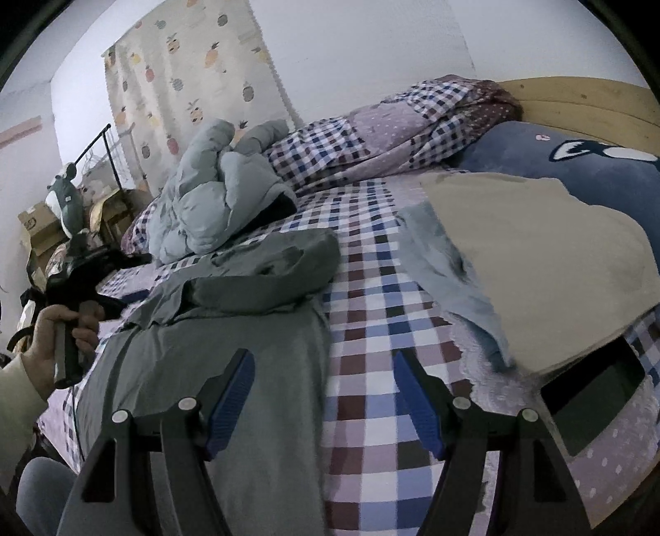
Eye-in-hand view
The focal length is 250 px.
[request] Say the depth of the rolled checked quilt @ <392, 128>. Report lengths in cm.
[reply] That's 70.5 cm.
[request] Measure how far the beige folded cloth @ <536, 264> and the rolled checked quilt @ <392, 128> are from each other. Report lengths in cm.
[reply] Straight line: 74.8 cm.
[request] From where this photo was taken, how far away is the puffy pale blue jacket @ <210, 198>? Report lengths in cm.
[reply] Somewhere near 57.6 cm.
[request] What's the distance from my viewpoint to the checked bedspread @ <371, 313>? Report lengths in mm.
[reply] 317 mm or so.
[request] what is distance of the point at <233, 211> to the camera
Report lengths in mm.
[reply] I'd say 576 mm.
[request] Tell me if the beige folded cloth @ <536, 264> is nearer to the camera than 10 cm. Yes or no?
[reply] No
